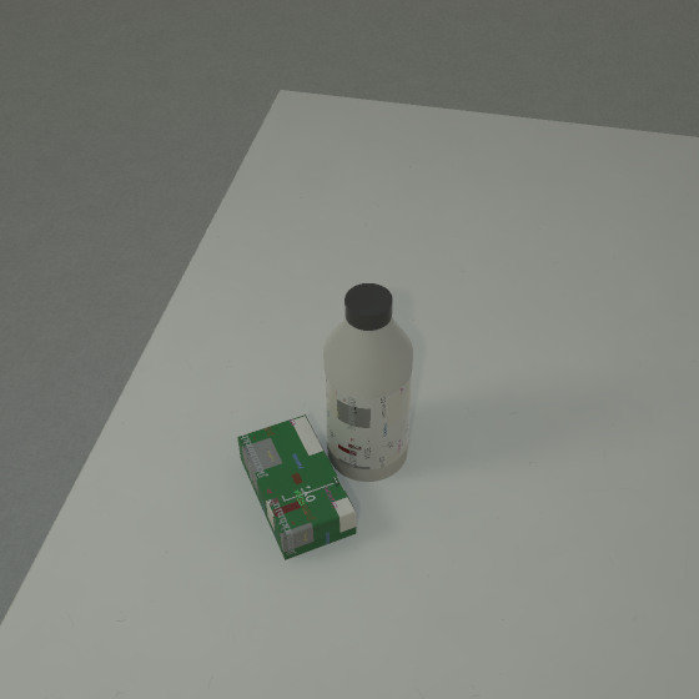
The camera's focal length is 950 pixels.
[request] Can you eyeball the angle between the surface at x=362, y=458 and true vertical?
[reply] 0 deg
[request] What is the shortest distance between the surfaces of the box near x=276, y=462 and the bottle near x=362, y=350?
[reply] 0.007 metres
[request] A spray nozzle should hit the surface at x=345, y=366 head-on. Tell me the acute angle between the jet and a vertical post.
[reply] 61 deg
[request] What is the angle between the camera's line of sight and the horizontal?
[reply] 46 deg
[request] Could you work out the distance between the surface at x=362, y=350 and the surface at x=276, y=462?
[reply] 0.115 metres
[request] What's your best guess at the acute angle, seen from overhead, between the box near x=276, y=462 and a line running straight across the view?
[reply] 67 deg
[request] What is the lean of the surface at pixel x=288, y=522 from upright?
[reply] 90 deg
